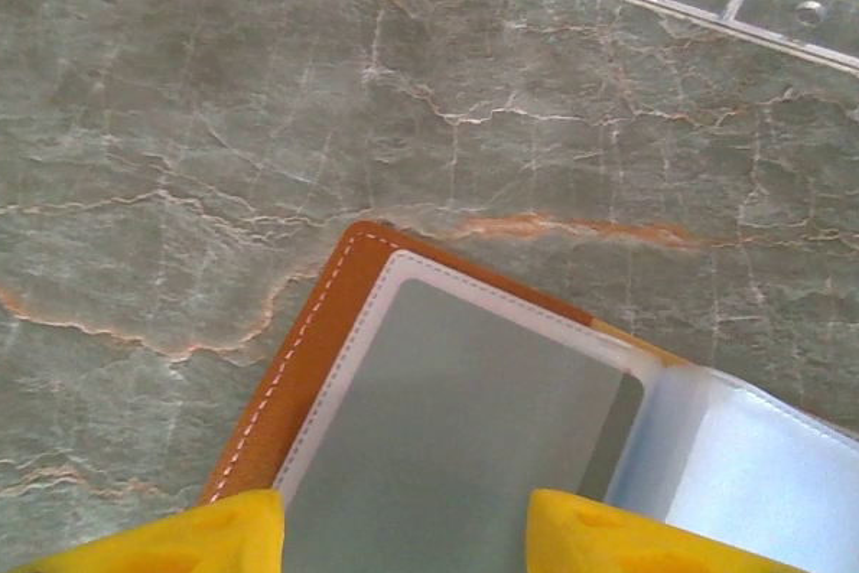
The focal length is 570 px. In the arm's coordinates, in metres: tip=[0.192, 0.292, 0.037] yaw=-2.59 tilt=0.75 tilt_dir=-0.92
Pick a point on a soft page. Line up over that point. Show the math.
Soft page: at (443, 426)
Spot straight below the gripper: (415, 511)
Gap right in the image ≈ 0.006 m
Gap up in the image ≈ 0.017 m
Image right, in the arm's axes = (cos(yaw), sin(yaw)) = (cos(-2.59), sin(-2.59)) = (-0.852, -0.524)
Image up, in the arm's axes = (-sin(yaw), cos(yaw)) = (0.524, -0.852)
Move = gap right · image right + gap up · image up = 0.006 · (-0.852, -0.524) + 0.017 · (0.524, -0.852) = (0.004, -0.018) m
New position = tip + move = (0.192, 0.292) + (0.004, -0.018) = (0.196, 0.274) m
Length of the move = √(0.004² + (-0.018)²) = 0.018 m
Lined up to begin with (within 0.02 m)? 0.018 < 0.02, so yes
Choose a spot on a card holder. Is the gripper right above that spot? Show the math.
Card holder: at (277, 399)
Spot straight below the gripper: (415, 511)
Gap right in the image ≈ -0.029 m
Gap up in the image ≈ 0.023 m
Image right, in the arm's axes = (cos(yaw), sin(yaw)) = (cos(-2.59), sin(-2.59)) = (-0.852, -0.524)
Image up, in the arm's axes = (-sin(yaw), cos(yaw)) = (0.524, -0.852)
Move = gap right · image right + gap up · image up = -0.029 · (-0.852, -0.524) + 0.023 · (0.524, -0.852) = (0.037, -0.004) m
New position = tip + move = (0.192, 0.292) + (0.037, -0.004) = (0.229, 0.288) m
Length of the move = √(0.037² + (-0.004)²) = 0.037 m
Lined up (within 0.02 m)? 0.037 ≥ 0.02, so no
